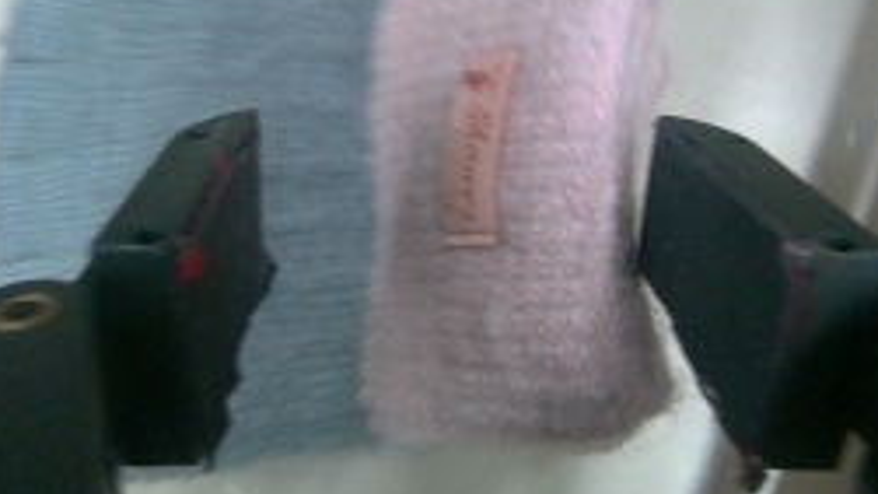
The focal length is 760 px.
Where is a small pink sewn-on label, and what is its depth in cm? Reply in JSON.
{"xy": [484, 85], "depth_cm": 10.8}
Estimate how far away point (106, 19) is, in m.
0.174
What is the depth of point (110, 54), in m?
0.172
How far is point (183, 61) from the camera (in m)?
0.167
